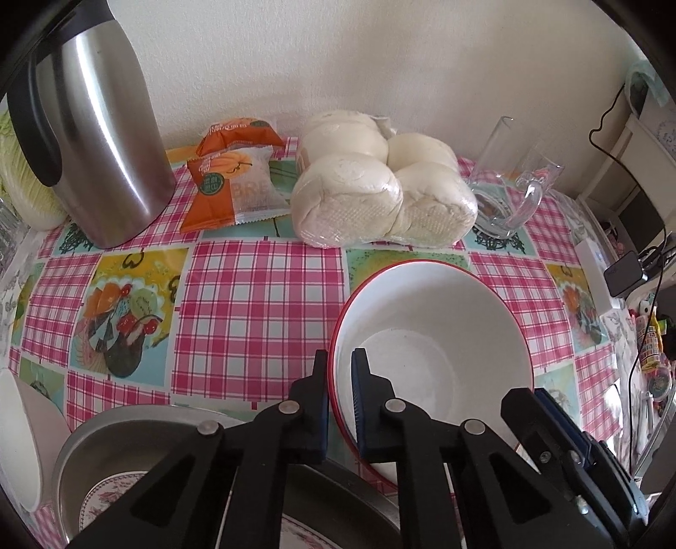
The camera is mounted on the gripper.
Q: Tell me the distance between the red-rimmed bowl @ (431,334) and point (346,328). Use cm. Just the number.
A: 7.2
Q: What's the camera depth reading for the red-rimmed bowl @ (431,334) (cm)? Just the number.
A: 15.9
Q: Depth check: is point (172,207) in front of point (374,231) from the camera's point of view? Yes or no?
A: No
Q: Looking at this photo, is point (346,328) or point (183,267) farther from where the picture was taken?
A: point (183,267)
